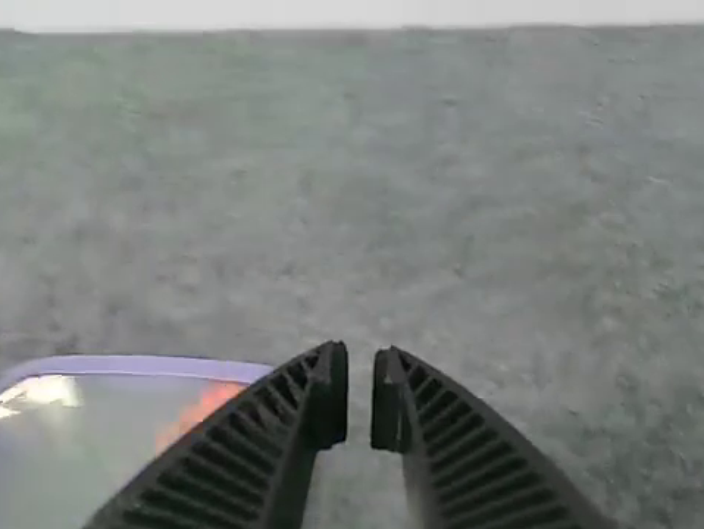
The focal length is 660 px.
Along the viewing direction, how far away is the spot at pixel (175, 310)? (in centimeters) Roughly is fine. That's 34 cm.
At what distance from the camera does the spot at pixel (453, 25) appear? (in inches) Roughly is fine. Roughly 20 in from the viewpoint.
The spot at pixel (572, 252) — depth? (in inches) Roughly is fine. That's 13 in.
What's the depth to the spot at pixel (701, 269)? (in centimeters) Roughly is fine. 32 cm.
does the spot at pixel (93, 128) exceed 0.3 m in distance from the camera Yes.
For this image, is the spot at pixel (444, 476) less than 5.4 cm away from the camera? No.
